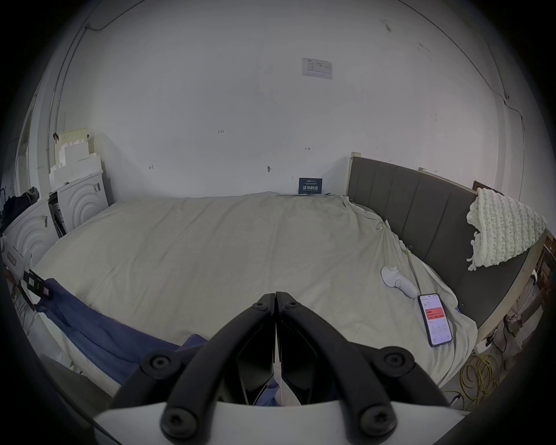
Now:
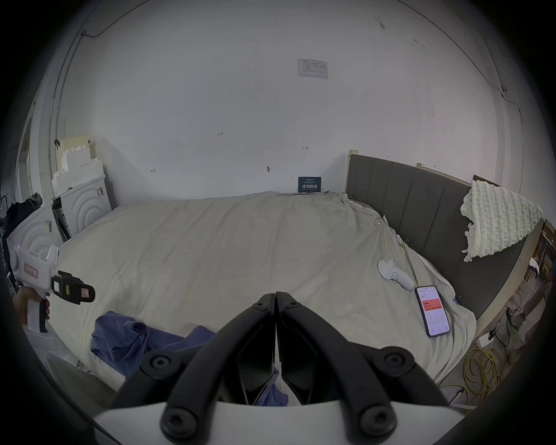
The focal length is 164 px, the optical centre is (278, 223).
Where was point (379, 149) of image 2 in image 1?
[382, 153]
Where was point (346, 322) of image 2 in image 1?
[349, 331]
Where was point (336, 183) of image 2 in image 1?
[337, 185]
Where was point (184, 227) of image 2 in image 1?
[180, 226]
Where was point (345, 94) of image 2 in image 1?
[349, 95]
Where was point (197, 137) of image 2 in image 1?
[198, 134]
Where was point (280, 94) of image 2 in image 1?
[284, 94]
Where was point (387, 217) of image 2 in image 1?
[389, 221]
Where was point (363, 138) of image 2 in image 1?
[365, 141]
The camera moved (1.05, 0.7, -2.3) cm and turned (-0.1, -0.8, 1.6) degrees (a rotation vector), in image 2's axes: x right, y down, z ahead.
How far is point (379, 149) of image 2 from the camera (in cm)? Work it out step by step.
In image 1: (382, 153)
Lens distortion: too large to triangulate
Depth ≈ 110.4 cm
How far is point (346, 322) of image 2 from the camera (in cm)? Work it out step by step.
In image 1: (349, 331)
Lens distortion: too large to triangulate
Depth ≈ 30.9 cm
